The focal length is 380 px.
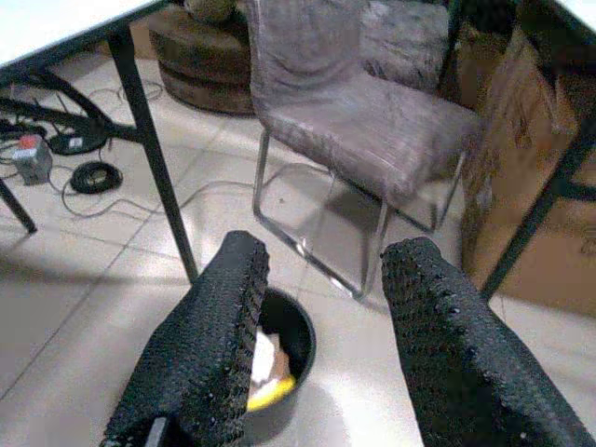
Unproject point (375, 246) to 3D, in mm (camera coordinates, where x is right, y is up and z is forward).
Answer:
(176, -63, 856)

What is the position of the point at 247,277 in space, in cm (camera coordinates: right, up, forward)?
(-1.0, -1.2, 7.8)

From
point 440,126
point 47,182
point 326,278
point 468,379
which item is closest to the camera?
point 468,379

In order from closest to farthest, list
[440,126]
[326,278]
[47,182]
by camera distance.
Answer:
[440,126] < [326,278] < [47,182]

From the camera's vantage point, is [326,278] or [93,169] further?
[93,169]

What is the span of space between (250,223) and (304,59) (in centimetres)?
50.1

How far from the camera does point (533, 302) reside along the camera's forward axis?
97.1 centimetres

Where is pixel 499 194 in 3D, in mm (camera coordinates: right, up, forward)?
(472, 57, 886)

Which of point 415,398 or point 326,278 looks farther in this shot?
point 326,278

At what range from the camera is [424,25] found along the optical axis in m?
1.35

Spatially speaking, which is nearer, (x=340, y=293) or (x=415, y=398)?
(x=415, y=398)

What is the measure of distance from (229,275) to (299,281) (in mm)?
959

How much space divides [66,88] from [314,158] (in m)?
0.47

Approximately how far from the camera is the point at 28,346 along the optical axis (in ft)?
2.89

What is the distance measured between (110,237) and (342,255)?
68.4 centimetres

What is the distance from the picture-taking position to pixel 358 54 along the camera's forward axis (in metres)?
1.03

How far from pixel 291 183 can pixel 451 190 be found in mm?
525

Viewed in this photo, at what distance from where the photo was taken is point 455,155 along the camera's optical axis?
2.777 ft

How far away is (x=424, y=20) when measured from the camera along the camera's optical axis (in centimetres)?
139.1

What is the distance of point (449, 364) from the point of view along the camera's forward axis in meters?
0.07

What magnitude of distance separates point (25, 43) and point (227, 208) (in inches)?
32.60

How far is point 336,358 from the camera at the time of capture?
86.9cm

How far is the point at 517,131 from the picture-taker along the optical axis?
2.876 ft
